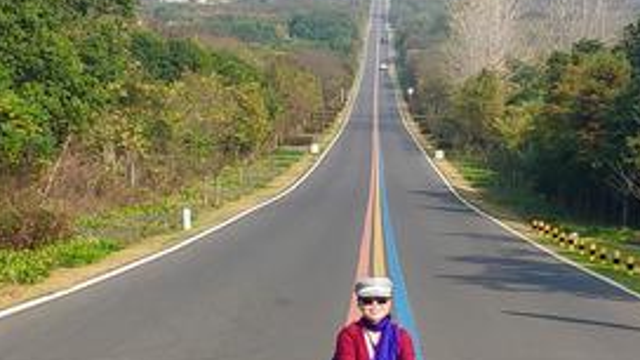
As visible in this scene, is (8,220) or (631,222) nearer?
(8,220)

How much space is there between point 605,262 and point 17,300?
60.1 ft

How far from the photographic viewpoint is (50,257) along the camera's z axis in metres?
29.0

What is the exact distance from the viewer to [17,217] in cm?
3022

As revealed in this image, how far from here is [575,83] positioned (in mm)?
63243

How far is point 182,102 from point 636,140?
24252 mm

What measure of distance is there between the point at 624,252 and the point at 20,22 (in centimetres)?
2050

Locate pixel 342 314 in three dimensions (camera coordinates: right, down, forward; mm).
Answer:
(307, 1814, 19402)

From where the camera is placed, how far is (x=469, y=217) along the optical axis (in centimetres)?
5817

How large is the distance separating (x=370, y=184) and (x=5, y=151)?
121 ft

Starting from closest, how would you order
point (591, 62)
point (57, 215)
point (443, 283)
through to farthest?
point (443, 283) → point (57, 215) → point (591, 62)

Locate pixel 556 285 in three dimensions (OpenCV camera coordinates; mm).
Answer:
(4534, 2034, 27207)

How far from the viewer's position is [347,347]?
29.8ft

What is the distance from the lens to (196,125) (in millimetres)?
68845

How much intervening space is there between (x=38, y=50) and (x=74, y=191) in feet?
18.6

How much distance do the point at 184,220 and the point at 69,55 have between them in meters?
7.03

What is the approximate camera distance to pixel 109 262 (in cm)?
3091

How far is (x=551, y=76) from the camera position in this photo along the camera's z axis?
72.4m

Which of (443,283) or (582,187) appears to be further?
(582,187)

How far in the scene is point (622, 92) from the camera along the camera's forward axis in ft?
191

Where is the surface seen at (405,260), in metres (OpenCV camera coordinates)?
(1.99, 1.85, 33.07)

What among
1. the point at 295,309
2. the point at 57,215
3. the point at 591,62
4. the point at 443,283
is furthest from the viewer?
the point at 591,62
